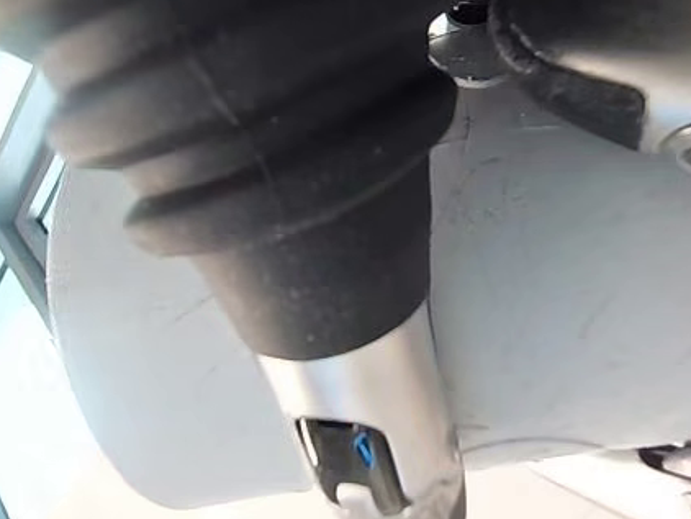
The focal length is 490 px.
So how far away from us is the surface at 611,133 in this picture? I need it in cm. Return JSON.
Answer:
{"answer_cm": 8.0}
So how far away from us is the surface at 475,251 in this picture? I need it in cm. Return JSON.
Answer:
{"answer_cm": 8.7}
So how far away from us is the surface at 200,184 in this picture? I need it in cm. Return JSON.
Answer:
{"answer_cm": 5.6}
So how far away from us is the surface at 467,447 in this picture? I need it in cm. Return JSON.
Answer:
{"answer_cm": 9.5}
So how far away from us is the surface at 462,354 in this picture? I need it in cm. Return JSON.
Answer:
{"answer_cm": 9.0}
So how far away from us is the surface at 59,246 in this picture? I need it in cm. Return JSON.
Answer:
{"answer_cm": 9.2}
